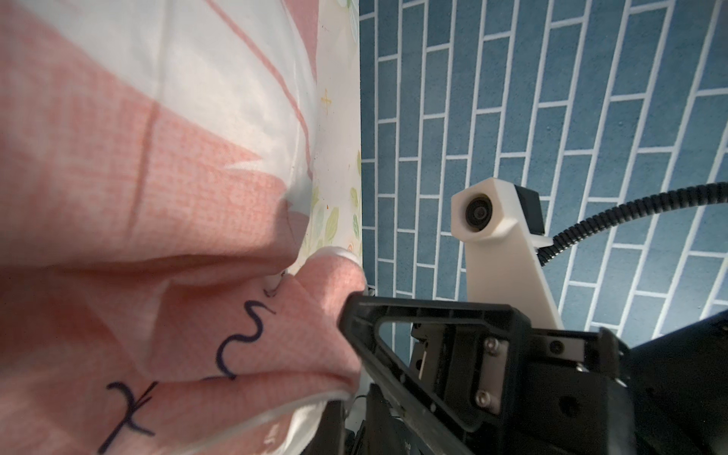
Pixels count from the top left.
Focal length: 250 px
what's the real distance the spot at (502, 406) to the spot at (293, 232)
(in cm) Answer in JSON.
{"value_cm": 11.0}

Which one's nearer, the spot at (56, 77) or the spot at (130, 424)? Answer in JSON.
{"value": "spot at (56, 77)"}

Estimate the camera's range to the spot at (336, 295). (in cm) Answer in JSON.
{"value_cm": 9.8}

depth of the spot at (293, 232)
(in cm) Answer in JSON.
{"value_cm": 11.8}

i need the depth for the spot at (251, 176)
(in cm) Answer in JSON.
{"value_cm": 8.4}

The spot at (296, 346): less than 3cm from camera? Answer in JSON.
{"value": false}

Along the viewing direction, how far away is the spot at (502, 406) (cm)? Answer in JSON.
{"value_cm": 10.1}

